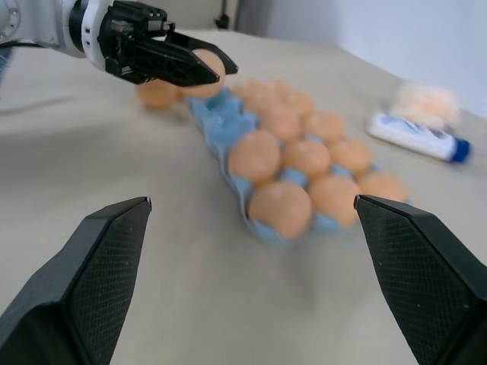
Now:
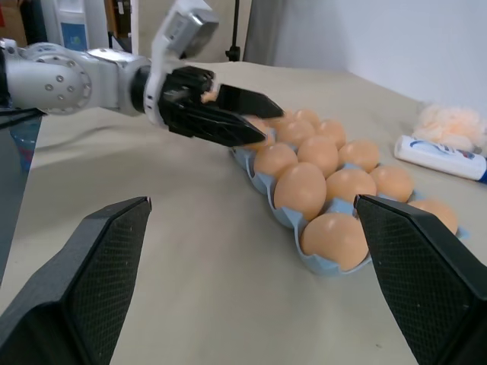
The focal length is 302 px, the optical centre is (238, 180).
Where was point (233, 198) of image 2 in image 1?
[192, 165]
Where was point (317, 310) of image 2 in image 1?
[256, 274]
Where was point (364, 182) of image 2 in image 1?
[319, 152]
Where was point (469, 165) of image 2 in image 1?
[437, 144]
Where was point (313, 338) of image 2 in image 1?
[247, 300]
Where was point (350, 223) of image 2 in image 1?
[296, 192]
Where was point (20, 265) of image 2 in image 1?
out of view
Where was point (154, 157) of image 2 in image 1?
[116, 121]
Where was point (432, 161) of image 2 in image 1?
[402, 139]
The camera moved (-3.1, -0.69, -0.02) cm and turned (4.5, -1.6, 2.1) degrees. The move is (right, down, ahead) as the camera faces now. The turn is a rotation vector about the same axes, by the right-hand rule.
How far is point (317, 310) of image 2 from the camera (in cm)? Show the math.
Match in image 1: (256, 274)
Lens distortion: small
Corrected for the turn = (256, 274) rotated by (-4.5, 1.6, -2.1) degrees = (269, 300)
Disparity in x = 269 - 317 = -48 px
Pixels from centre = 269 - 238 = 31 px
Depth = (focal length * move right - pixels from centre * move ahead) / disparity = (302 * (-3.1) - 31 * (-0.02)) / (-48) = (-936.2 - (-0.62)) / (-48) = -935.58 / (-48) = 19.5 cm
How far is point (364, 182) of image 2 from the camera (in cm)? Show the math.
Match in image 1: (319, 152)
Lens distortion: small
Corrected for the turn = (319, 152) rotated by (-4.5, 1.6, -2.1) degrees = (327, 173)
Disparity in x = 327 - 364 = -37 px
Pixels from centre = 327 - 238 = 89 px
Depth = (focal length * move right - pixels from centre * move ahead) / disparity = (302 * (-3.1) - 89 * (-0.02)) / (-37) = (-936.2 - (-1.78)) / (-37) = -934.42 / (-37) = 25.3 cm
